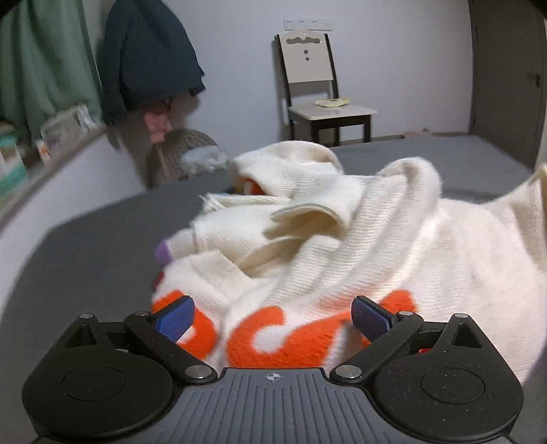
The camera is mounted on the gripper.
The spot at pixel [344, 97] is how far from the camera, in feet? Roughly is fine. Answer: 5 feet.
Estimate the distance from the camera to the spot at pixel [420, 40]. I need it in feet. Roughly is fine. Answer: 4 feet.
Between the spot at pixel [154, 169] and the spot at pixel [398, 55], what's the distance, in feet? Roughly is fine. Answer: 6 feet.
What's the range from the camera to the spot at pixel [154, 169], in feet? Roughly is fine. Answer: 5 feet.
What's the depth to the spot at pixel [398, 55], in feet? Roughly is fine. Answer: 5 feet.
Could you work out the distance between the spot at pixel [250, 128] and the spot at pixel [344, 106], in feet? Roughly is fine. Answer: 2 feet.
How far is the spot at pixel [344, 106] from where the picture was taken, in feet? Roughly is fine. Answer: 4 feet.
How far away does the spot at pixel [298, 89] sit from the point where this was shot, in feet? Roughly is fine. Answer: 5 feet.
